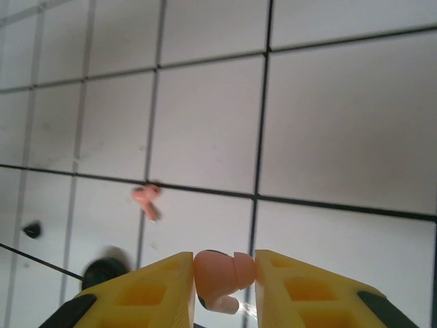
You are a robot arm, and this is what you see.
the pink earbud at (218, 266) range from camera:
8.1 cm
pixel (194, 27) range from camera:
21.7 cm
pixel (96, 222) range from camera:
25.7 cm
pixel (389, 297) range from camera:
14.2 cm
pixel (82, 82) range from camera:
28.3 cm
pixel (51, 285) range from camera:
28.3 cm
